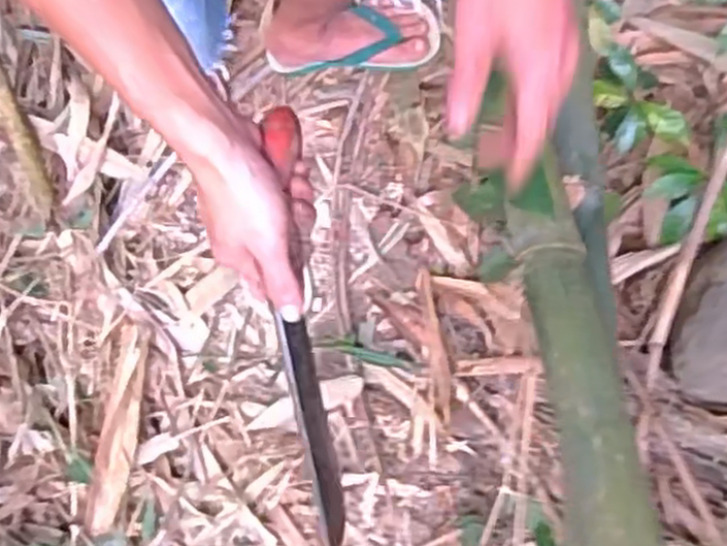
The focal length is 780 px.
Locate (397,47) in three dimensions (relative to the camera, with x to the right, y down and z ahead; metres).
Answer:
(0.049, -0.326, 1.138)

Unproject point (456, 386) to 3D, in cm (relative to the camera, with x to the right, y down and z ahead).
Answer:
(12.0, 14.7, 101.0)

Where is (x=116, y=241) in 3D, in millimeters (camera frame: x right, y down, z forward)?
(-371, -48, 1181)

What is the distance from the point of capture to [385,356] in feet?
3.570

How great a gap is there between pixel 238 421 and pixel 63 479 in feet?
0.993

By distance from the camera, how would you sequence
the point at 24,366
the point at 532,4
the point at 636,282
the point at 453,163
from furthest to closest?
the point at 24,366 > the point at 453,163 > the point at 636,282 > the point at 532,4

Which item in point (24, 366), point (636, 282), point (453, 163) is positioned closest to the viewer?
point (636, 282)

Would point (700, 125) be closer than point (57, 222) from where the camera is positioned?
Yes

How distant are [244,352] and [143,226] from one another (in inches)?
9.91

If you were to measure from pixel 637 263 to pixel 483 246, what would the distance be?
20.0 centimetres

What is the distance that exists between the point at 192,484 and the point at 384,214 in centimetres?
47.9

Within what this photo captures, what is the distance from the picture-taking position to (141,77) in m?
0.453

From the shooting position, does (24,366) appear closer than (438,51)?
No

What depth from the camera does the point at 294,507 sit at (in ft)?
3.633

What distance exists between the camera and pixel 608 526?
59.1cm

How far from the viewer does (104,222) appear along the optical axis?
118.8 centimetres

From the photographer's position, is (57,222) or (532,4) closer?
(532,4)

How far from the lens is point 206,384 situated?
1.147 metres

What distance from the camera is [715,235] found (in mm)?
897

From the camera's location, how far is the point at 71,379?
118.3 centimetres

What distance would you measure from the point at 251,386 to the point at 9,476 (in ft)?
1.417

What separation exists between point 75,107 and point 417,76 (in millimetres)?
509

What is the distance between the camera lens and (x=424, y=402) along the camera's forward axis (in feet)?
3.364
